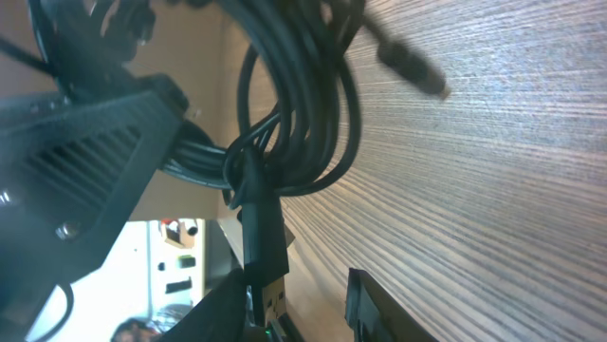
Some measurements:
The actual distance between the spot at column 110, row 197 and the spot at column 374, row 97 is close to 0.204 meters.
In camera coordinates, the spot at column 374, row 97 has a depth of 0.252 meters.
Depth comparison of the spot at column 359, row 244 and the spot at column 193, row 103: the farther is the spot at column 193, row 103.
Comparing how far the spot at column 353, row 42 and the spot at column 511, row 184 are from the camera, the farther is the spot at column 353, row 42.
As far as I can tell, the spot at column 110, row 197 is 0.111 meters from the camera.
The photo places the spot at column 545, row 79 at a depth of 0.141 meters.
The Euclidean distance from the spot at column 359, row 244 to the spot at column 511, row 184 measures 0.142 meters.
